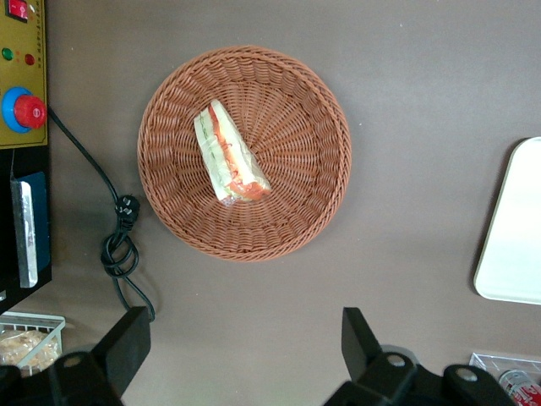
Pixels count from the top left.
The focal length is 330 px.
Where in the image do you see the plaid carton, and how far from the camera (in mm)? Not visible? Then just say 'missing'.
missing
whats closer to the camera the spot at x=287, y=64 or the spot at x=384, y=154
the spot at x=287, y=64
Point to the sandwich. Not visible? Then just say 'missing'.
x=230, y=154
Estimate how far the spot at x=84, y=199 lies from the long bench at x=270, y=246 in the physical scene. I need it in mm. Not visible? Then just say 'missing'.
missing
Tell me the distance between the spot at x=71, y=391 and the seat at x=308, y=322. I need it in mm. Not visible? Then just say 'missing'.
missing
Estimate the distance from the camera to the cream tray at x=516, y=228. I need it in mm. Not visible? Then just say 'missing'.
515 millimetres
What's the distance to the spot at x=439, y=21 from the camera position, in mm?
449 millimetres
